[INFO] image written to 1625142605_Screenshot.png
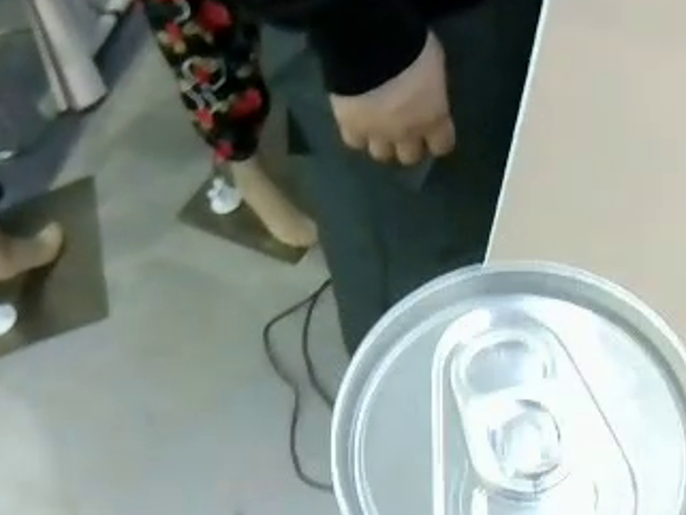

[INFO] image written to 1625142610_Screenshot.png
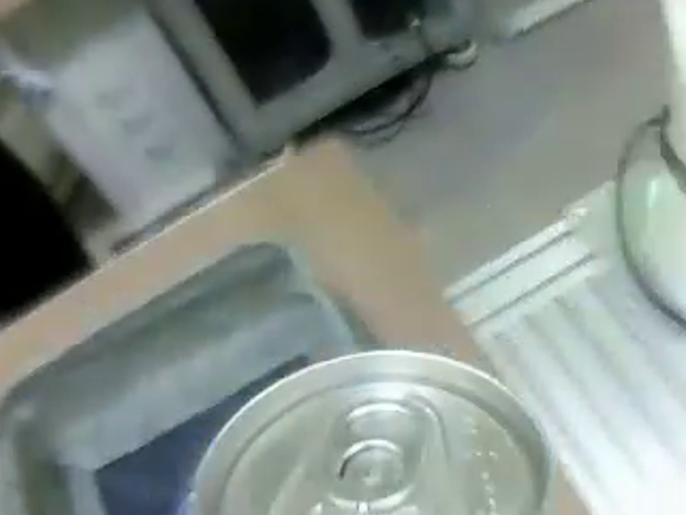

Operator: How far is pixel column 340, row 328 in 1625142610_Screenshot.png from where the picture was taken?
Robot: 403 mm
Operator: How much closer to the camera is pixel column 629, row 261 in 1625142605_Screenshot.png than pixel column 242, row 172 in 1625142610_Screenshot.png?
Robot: 1598 mm
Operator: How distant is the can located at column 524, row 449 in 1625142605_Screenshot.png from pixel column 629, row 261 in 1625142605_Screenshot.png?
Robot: 146 mm
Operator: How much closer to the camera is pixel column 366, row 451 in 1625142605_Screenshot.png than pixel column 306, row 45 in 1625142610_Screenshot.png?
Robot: 1566 mm
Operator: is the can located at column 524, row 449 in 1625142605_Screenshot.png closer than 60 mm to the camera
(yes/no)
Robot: No
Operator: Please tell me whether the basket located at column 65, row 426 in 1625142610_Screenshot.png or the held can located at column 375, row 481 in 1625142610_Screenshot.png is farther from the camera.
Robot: The basket
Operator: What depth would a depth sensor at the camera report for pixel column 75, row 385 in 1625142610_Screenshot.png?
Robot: 463 mm
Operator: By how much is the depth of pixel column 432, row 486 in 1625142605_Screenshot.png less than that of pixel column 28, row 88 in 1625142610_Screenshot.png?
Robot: 1323 mm
